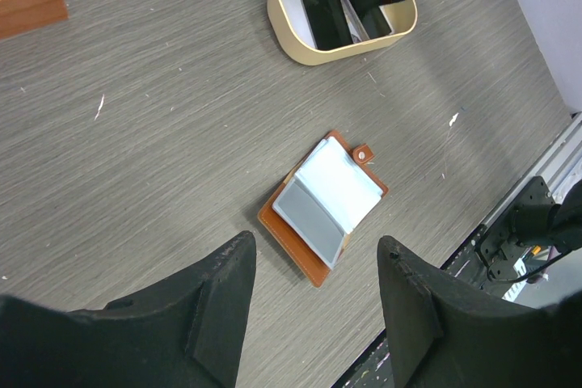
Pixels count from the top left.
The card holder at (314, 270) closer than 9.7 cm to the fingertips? No
